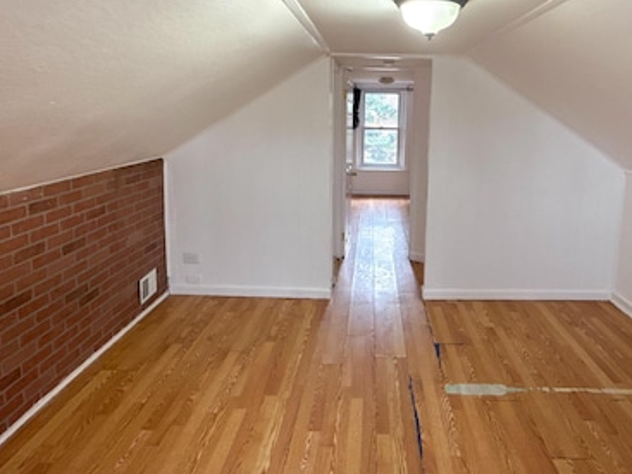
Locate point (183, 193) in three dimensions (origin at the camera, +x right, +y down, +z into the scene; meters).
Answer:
(-1.03, -0.37, 4.04)

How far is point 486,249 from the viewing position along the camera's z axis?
386 cm

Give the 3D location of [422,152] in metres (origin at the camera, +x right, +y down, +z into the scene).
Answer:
(1.06, -0.83, 4.59)

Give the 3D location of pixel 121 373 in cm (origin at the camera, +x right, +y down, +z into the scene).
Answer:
(-108, 75, 310)

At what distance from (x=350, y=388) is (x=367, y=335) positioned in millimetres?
661

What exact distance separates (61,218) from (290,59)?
1.60 meters

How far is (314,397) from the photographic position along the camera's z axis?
277 cm

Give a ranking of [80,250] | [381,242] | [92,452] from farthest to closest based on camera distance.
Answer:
[381,242]
[80,250]
[92,452]

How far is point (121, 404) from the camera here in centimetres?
280

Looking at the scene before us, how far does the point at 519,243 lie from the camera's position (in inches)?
150

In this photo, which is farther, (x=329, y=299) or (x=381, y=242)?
(x=381, y=242)

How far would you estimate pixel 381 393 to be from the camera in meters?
2.76

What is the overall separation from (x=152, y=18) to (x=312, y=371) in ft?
7.14

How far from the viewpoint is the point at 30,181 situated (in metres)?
2.47

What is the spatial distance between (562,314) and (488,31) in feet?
7.53

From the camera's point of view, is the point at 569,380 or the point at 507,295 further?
the point at 507,295

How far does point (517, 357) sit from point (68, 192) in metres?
2.80

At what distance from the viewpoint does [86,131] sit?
216 centimetres

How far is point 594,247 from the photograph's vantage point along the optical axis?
374 centimetres

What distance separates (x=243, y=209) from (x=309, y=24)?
1852 millimetres

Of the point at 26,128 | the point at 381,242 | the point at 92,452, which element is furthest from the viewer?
the point at 381,242

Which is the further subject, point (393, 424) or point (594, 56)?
point (393, 424)

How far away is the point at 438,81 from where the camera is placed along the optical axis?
357 centimetres
